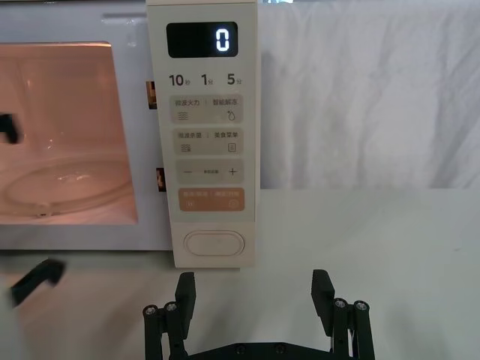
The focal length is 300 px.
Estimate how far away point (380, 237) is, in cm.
36.6
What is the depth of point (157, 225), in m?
0.293
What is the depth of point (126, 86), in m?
0.231
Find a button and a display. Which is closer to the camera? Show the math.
Button: pixel (208, 243), depth ≈ 28.1 cm
Display: pixel (189, 39), depth ≈ 21.7 cm
Comparison: 21.7 < 28.1
Answer: display
